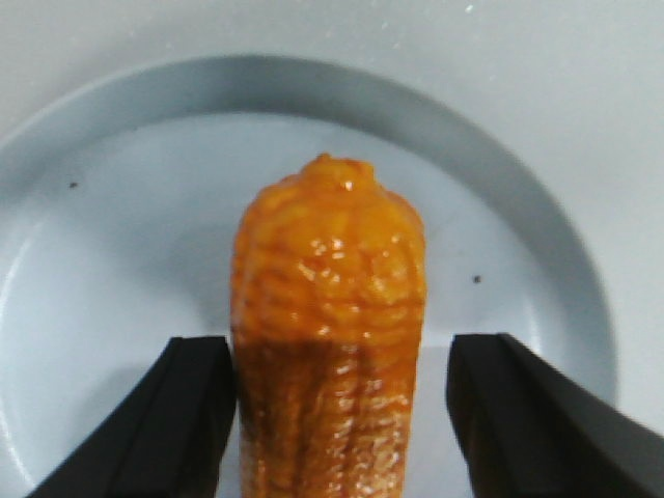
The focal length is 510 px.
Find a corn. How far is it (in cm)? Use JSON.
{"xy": [328, 285], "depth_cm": 9.5}
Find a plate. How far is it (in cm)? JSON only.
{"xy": [128, 184], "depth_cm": 13.3}
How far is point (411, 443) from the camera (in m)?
0.154
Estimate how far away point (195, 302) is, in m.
0.141
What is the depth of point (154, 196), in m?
0.133
